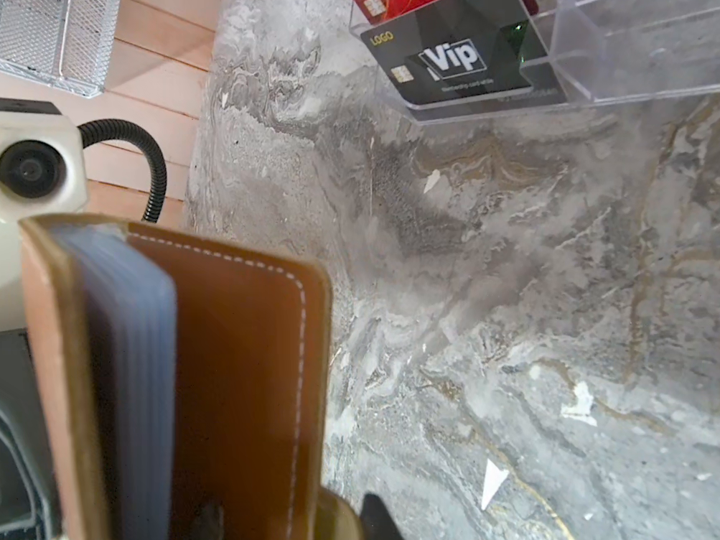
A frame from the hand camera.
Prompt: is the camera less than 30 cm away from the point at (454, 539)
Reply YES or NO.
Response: YES

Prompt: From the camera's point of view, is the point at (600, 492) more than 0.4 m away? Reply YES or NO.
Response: NO

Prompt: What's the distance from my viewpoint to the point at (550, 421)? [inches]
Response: Looks like 7 in.

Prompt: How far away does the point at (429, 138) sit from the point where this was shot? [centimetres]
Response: It's 26 cm away.

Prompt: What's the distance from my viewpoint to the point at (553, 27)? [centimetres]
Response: Close to 18 cm.

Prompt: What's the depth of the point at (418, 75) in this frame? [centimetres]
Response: About 23 cm.

